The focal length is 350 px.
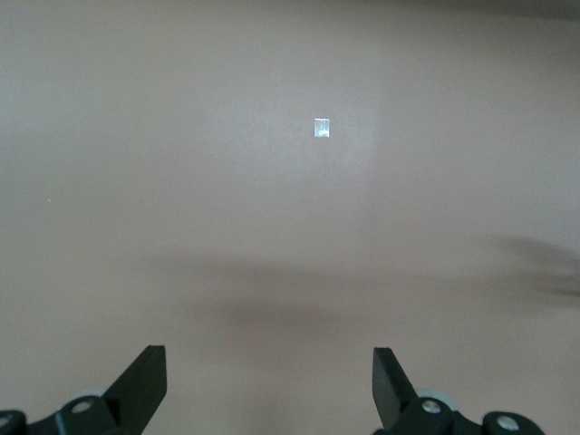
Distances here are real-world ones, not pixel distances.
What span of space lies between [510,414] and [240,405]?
62.9cm

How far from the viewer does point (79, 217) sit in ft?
1.950

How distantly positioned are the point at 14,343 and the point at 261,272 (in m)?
0.462

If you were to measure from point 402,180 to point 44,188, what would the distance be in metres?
0.603

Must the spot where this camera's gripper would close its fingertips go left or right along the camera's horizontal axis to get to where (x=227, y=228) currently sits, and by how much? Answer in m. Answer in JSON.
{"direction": "left", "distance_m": 0.101}

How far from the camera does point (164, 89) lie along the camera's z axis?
0.567 m

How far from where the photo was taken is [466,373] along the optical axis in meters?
0.633

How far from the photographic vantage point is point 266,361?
629 mm

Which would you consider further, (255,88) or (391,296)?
(391,296)

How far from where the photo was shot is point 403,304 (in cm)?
61.6

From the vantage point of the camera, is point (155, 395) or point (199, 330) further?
point (199, 330)

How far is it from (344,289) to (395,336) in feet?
0.417

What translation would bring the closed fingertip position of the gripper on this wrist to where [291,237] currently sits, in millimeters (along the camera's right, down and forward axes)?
(8, -34, 436)

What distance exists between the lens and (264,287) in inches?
24.06

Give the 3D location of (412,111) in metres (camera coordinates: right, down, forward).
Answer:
(0.196, -0.181, 0.572)

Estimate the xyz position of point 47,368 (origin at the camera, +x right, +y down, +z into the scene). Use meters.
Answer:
(-0.444, 0.266, 0.630)

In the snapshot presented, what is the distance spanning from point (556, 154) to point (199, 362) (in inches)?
28.06

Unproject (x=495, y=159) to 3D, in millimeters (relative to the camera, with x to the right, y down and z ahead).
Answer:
(339, -103, 584)

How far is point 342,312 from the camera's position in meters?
0.617

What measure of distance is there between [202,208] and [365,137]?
0.297m

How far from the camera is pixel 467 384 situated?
25.01 inches

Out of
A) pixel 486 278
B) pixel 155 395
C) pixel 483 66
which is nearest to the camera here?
pixel 155 395

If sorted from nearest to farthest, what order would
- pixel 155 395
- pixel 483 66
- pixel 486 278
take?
pixel 155 395, pixel 483 66, pixel 486 278

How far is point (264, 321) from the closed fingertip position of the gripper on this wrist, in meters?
0.470

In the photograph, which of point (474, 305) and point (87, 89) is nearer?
point (87, 89)

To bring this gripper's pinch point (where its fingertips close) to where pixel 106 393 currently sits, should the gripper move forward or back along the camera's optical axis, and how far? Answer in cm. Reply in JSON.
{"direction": "back", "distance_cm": 4.7}

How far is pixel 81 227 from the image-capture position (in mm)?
597
